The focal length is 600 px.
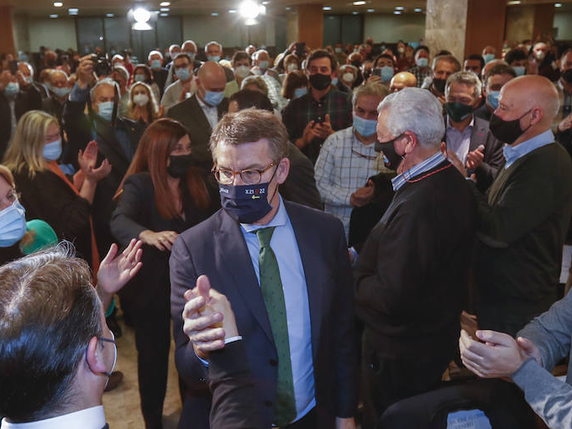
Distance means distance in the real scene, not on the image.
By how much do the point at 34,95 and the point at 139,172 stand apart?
5.05 metres

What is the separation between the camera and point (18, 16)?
973 inches

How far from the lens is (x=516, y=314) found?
3238 mm

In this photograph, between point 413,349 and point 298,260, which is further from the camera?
point 413,349

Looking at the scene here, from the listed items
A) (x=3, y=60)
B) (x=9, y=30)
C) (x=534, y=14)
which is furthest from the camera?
(x=534, y=14)

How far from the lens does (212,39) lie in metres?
30.8

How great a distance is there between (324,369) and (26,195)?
103 inches

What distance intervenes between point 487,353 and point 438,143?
120 centimetres

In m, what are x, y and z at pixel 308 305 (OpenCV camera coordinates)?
(0.08, 0.32, 2.10)

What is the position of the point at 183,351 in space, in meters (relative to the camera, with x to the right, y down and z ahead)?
(-0.34, 0.46, 1.95)

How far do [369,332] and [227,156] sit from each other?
4.20ft

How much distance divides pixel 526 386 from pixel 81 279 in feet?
4.10

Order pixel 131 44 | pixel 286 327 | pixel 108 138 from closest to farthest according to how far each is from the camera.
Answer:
pixel 286 327 < pixel 108 138 < pixel 131 44

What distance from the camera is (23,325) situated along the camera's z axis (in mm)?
1051

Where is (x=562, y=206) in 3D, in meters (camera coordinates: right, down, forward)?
(1.42, -0.03, 3.12)

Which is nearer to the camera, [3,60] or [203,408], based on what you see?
[203,408]

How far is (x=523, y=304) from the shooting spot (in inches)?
127

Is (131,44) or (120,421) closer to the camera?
(120,421)

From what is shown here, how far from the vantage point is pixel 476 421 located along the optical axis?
7.04 ft

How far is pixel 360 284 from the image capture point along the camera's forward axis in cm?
272

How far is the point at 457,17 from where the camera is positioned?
1239 centimetres

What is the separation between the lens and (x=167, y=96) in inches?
297

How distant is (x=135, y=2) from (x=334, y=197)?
57.0 feet
